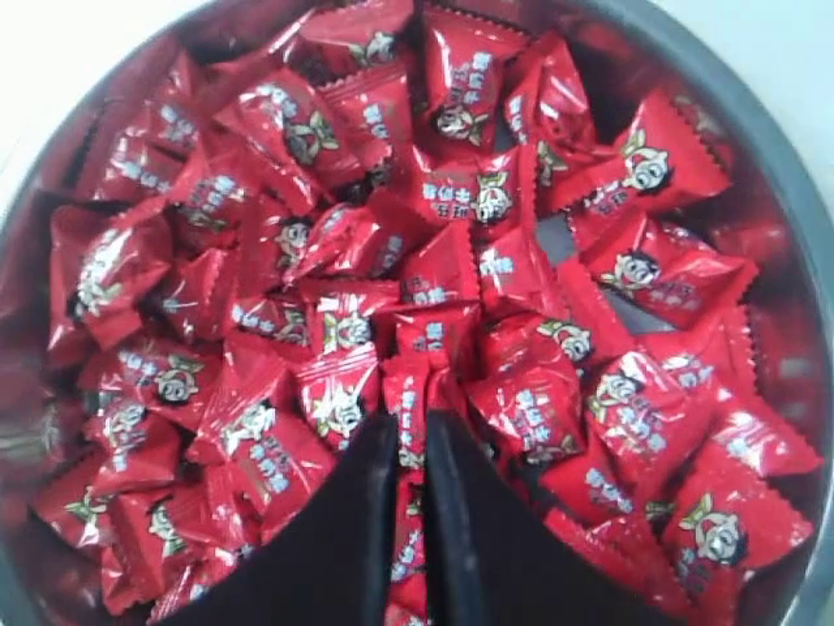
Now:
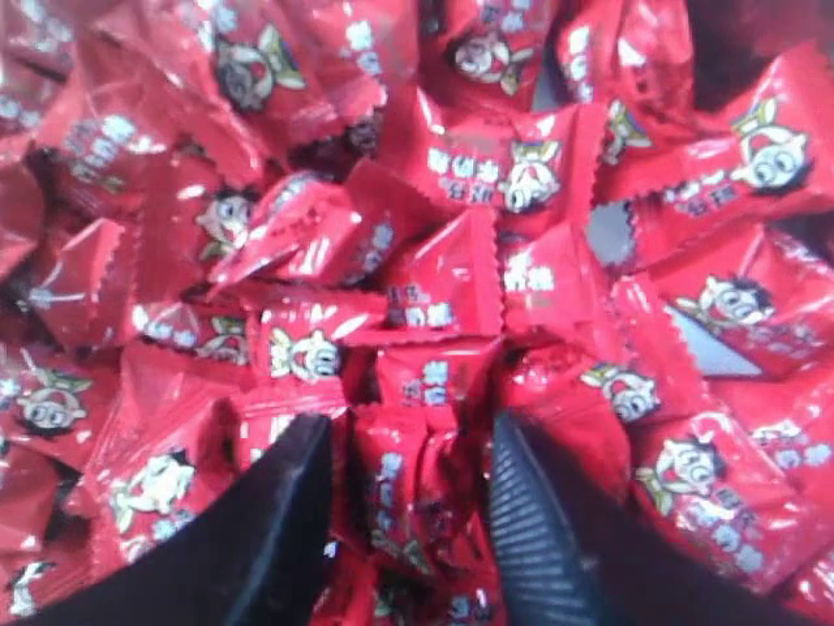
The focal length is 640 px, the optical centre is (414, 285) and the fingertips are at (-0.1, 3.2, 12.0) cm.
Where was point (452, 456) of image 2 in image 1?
[448, 387]
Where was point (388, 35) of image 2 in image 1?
[391, 113]
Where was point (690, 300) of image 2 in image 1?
[608, 274]
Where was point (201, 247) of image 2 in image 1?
[277, 258]
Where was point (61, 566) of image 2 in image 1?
[185, 497]
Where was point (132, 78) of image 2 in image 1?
[231, 152]
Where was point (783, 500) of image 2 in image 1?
[680, 401]
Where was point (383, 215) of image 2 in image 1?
[395, 229]
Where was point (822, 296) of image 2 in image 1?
[695, 260]
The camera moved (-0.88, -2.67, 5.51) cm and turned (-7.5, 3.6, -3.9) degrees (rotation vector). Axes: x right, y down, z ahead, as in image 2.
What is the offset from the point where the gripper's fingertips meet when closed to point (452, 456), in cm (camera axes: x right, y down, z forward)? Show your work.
Same point in image 1: (448, 387)
Lens distortion: small
Without the rotation = (448, 387) rotated by (7.5, -3.6, 3.9) degrees = (403, 303)
Shift in y = 303 − 456 = -153 px
Pixels from centre = 303 − 285 = 18 px
Depth = (focal length × move down − pixels from centre × move ahead) ÷ shift = (640 × (-2.67) − 18 × 5.51) ÷ (-153) = (-1708.8 − 99.18) ÷ (-153) = -1807.98 ÷ (-153) = 11.8 cm
Right of the camera = (x − centre x) × depth ÷ focal length = (452 − 414) × 11.8 ÷ 640 = 0.7 cm
Down from the camera = (y − centre y) × depth ÷ focal length = (456 − 285) × 11.8 ÷ 640 = 3.2 cm
From the fingertips = (right, down, depth) − fingertips = (0.7, 3.2, 11.8) − (-0.1, 3.2, 12.0) = (0.8, 0.0, -0.2) cm
Between the fingers? yes
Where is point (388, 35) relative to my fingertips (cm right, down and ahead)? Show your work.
Same point in image 1: (391, 113)
Lens distortion: small
Without the rotation = (391, 113) rotated by (7.5, -3.6, 3.9) degrees = (364, 16)
Shift in x = 364 − 388 = -24 px
Pixels from centre = 364 − 414 = -50 px
Depth = (focal length × move right − pixels from centre × move ahead) ÷ shift = (640 × (-0.88) − (-50) × 5.51) ÷ (-24) = (-563.2 − (-275.5)) ÷ (-24) = -287.7 ÷ (-24) = 12.0 cm
Right of the camera = (x − centre x) × depth ÷ focal length = (388 − 414) × 12.0 ÷ 640 = -0.5 cm
Down from the camera = (y − centre y) × depth ÷ focal length = (35 − 285) × 12.0 ÷ 640 = -4.7 cm
From the fingertips = (right, down, depth) − fingertips = (-0.5, -4.7, 12.0) − (-0.1, 3.2, 12.0) = (-0.4, -7.9, 0.0) cm
Between the fingers? no
